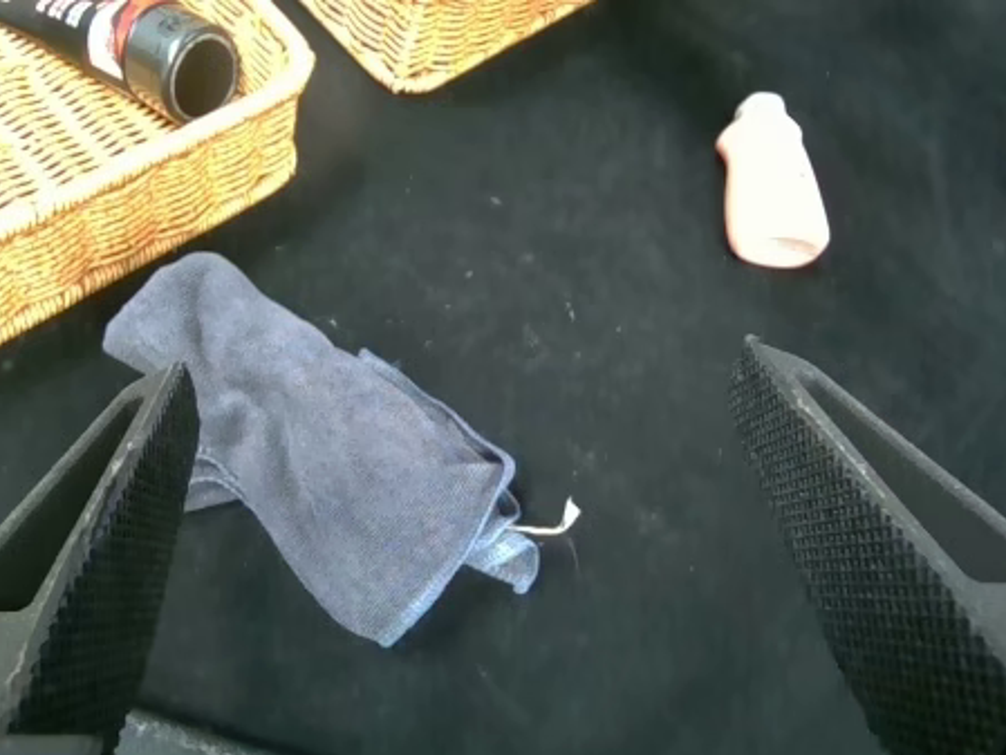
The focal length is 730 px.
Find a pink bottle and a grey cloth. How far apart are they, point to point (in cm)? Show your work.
Pink bottle: pixel (780, 234), depth ≈ 39.1 cm
Grey cloth: pixel (357, 467), depth ≈ 26.6 cm
Gap across the image ≈ 25.0 cm
Depth gap = 39.1 - 26.6 = 12.5 cm
Distance = sqrt(gap across the image^2 + depth gap^2) = sqrt(25.0^2 + 12.5^2) = 28.0 cm
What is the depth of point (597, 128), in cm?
43.7
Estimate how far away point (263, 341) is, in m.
0.29
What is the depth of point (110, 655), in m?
0.09
